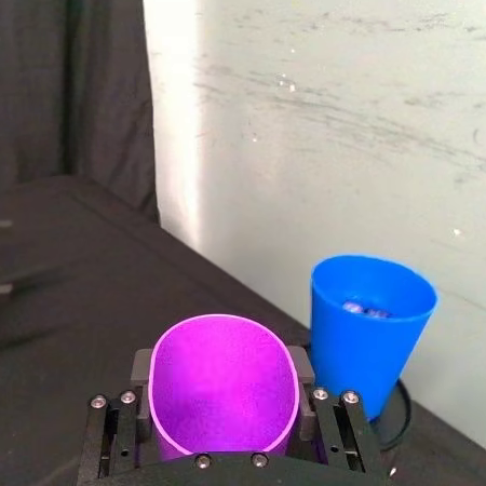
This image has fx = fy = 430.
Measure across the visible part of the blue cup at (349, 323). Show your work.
Physical span: about 5.3 cm
Edge pixels: (312, 304), (409, 354)
Span in pixels = sqrt((409 - 312)^2 + (354 - 304)^2) = 109 px
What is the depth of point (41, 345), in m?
0.43
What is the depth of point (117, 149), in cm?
90.1
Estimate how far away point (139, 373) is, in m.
0.15
